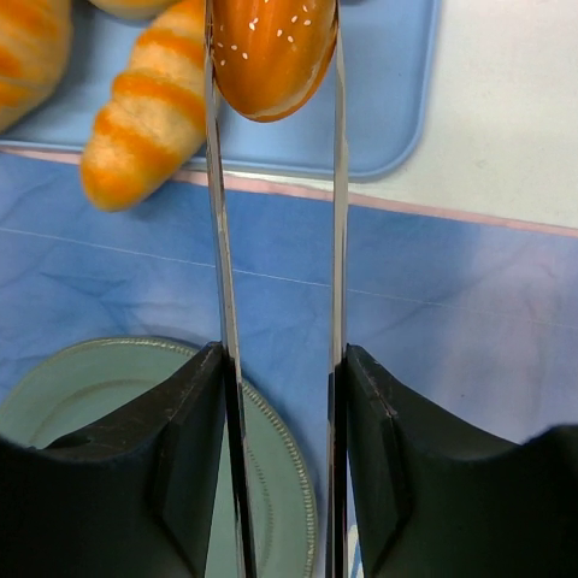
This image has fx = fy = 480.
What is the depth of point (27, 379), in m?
0.299
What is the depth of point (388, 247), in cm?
27.2
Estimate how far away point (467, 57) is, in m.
0.264
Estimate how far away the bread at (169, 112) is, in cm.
24.9
